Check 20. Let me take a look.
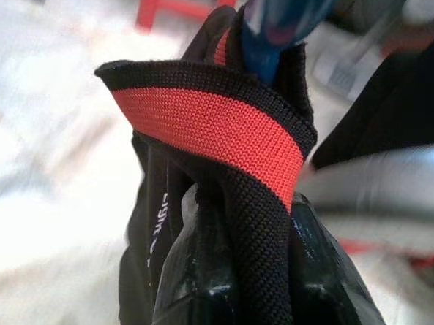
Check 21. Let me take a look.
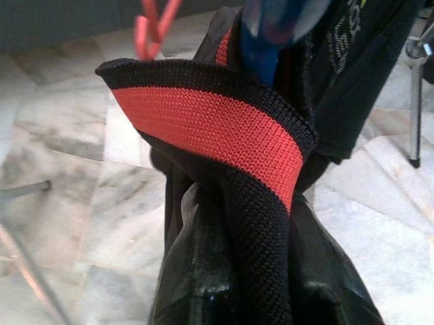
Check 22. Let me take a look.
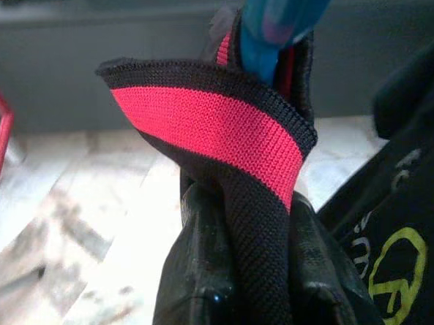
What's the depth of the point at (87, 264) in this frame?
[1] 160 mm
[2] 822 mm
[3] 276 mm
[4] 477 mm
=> [2]
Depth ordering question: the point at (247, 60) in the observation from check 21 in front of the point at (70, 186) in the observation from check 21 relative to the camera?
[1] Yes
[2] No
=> [1]
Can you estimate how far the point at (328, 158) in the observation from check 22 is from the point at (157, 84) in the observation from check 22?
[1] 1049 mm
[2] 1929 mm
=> [1]
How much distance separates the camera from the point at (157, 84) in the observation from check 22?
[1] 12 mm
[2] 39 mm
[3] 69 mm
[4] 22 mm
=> [3]
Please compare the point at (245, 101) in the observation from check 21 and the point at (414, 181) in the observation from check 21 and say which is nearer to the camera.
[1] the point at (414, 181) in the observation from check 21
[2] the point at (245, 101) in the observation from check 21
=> [2]
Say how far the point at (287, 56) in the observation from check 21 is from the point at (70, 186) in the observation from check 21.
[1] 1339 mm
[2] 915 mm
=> [2]
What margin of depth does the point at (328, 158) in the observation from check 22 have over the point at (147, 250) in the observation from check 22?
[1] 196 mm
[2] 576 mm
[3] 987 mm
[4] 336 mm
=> [1]
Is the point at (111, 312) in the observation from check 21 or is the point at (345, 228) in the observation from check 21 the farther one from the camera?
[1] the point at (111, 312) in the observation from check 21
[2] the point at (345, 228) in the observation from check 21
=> [2]
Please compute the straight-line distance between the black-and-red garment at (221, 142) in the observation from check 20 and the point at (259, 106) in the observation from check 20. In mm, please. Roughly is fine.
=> 11 mm
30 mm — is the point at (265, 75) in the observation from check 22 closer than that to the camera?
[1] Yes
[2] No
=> [2]
